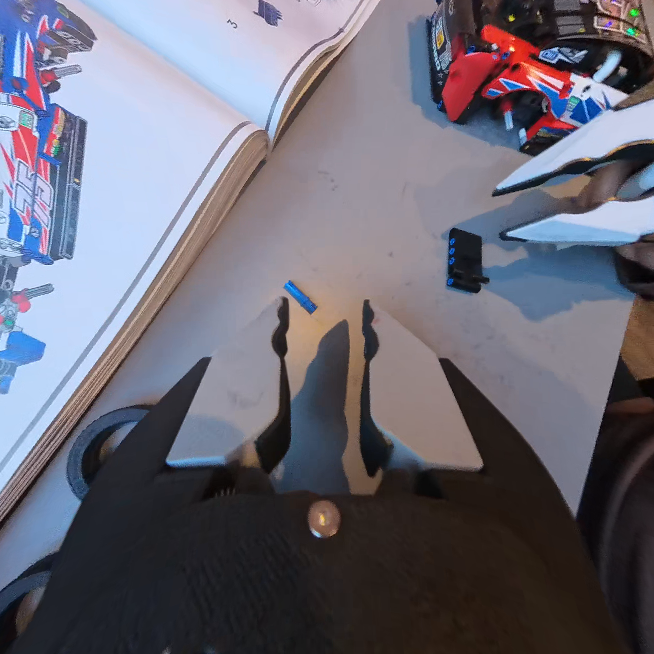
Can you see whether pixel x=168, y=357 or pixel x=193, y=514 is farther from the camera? Pixel x=168, y=357
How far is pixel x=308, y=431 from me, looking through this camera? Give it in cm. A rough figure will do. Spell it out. Sixteen centimetres
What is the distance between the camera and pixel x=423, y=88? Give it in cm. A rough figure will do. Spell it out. Twenty-three centimetres
